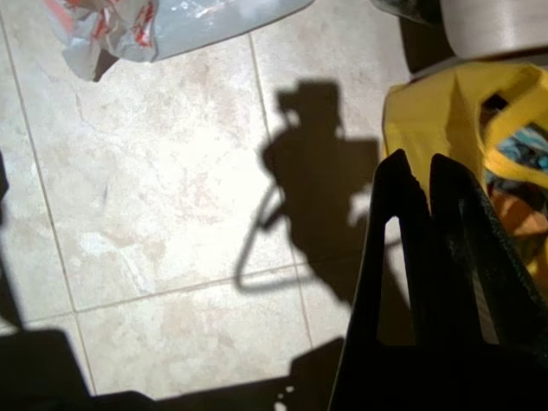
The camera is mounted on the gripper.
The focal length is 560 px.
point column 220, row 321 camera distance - 836 millimeters
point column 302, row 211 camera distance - 819 millimeters
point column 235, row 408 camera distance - 852 millimeters
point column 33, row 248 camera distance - 820 millimeters
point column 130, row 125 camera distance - 801 millimeters
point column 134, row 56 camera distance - 749 millimeters
